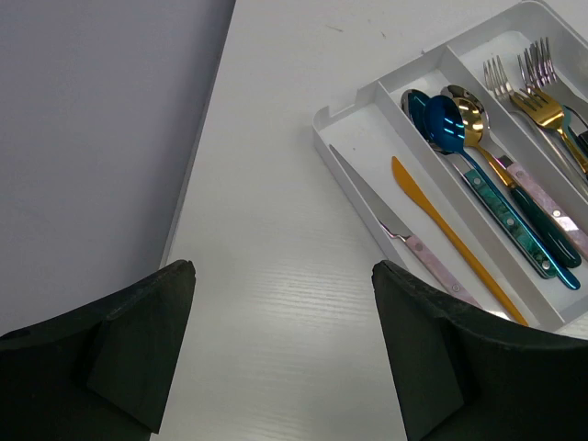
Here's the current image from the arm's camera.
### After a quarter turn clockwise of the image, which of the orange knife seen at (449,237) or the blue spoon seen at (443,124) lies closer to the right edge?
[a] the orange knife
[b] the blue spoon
b

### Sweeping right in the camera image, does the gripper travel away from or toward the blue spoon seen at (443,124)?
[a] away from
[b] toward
b

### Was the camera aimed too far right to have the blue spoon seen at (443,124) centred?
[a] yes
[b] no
b

